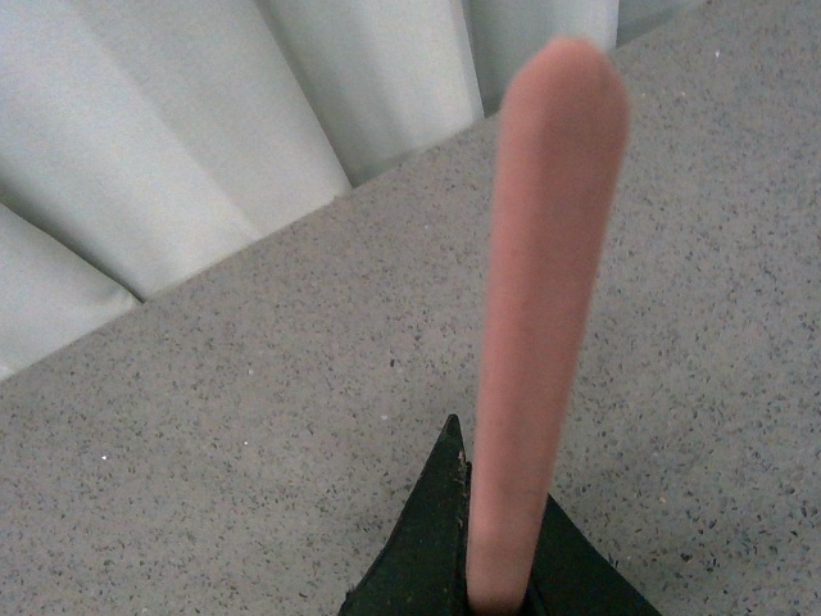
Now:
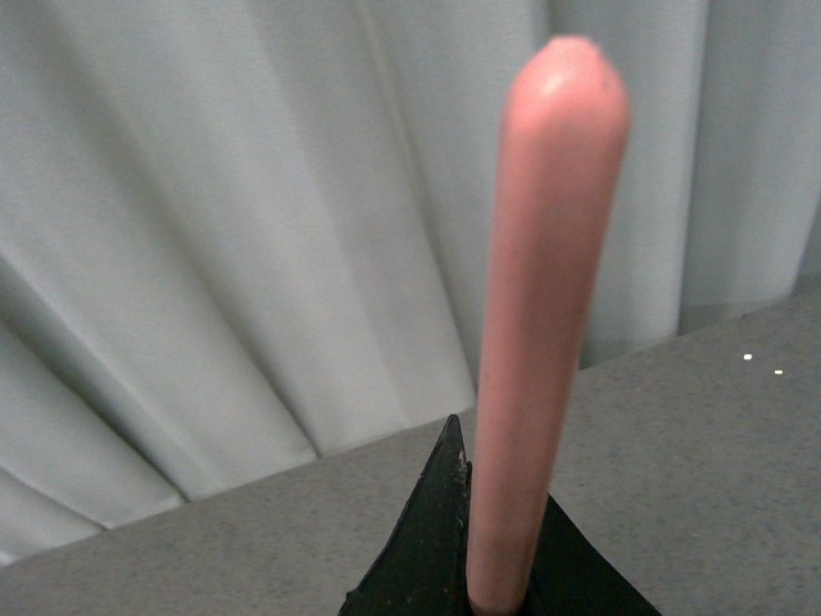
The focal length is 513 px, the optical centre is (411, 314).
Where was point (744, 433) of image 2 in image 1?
[720, 153]
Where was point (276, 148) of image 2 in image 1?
out of view
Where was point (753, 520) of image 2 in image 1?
[741, 264]
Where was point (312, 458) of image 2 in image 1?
[130, 304]
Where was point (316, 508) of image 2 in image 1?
[139, 370]
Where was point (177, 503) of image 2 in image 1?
out of view
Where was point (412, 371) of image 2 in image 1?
[227, 141]
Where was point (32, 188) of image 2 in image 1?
out of view
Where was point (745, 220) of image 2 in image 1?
out of view
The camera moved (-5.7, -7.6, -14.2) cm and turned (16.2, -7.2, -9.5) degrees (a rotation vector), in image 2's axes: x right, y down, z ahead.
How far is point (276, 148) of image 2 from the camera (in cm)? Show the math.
In image 1: out of view, so can't triangulate
Depth by eye ≈ 32.2 cm
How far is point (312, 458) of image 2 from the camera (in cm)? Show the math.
In image 1: (130, 304)
Lens distortion: small
Without the rotation = (130, 304) rotated by (-16.2, 7.2, 9.5) degrees = (197, 408)
Shift in x = 197 - 312 = -115 px
Pixels from centre = 197 - 411 = -214 px
Depth = (focal length · move right - pixels from centre · move ahead) / shift = (513 · (-5.7) - (-214) · (-14.2)) / (-115) = (-2924.1 - 3038.8) / (-115) = -5962.9 / (-115) = 51.9 cm
